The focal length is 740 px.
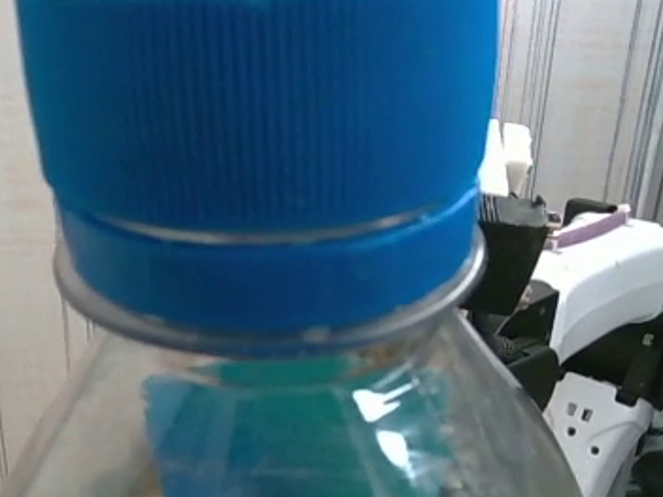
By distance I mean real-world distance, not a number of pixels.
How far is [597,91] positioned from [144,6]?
2.413 feet

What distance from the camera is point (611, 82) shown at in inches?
28.31

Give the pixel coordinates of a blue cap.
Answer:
(255, 57)

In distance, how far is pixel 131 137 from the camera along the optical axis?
0.05 m

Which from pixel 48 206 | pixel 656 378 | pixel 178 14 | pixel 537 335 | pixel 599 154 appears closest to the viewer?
pixel 178 14

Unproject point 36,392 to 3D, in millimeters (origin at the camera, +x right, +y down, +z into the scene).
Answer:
(-294, 143, 708)

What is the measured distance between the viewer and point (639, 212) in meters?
0.76

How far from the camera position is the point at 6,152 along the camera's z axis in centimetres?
63.8

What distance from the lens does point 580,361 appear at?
0.49m

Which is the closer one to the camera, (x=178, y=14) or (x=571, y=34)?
(x=178, y=14)

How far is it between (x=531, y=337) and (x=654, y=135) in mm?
507

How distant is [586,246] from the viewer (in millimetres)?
391

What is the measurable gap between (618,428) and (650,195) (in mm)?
339

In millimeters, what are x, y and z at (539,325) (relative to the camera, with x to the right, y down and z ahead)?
(82, 31, 296)

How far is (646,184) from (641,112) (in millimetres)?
69

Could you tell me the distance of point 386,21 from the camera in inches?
1.83

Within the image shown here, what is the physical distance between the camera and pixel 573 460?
1.568 feet

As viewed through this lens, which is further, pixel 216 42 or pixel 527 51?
pixel 527 51
